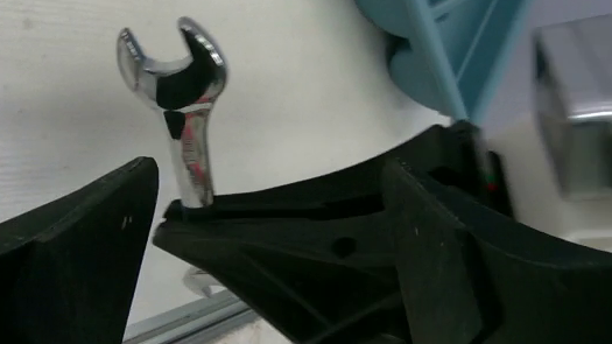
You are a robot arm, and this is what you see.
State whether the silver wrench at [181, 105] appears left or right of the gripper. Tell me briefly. The lateral correction needed for the silver wrench at [181, 105] is to the left.
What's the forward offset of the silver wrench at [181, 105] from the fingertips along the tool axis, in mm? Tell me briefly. To be level with the silver wrench at [181, 105], the gripper must still advance 19 mm.
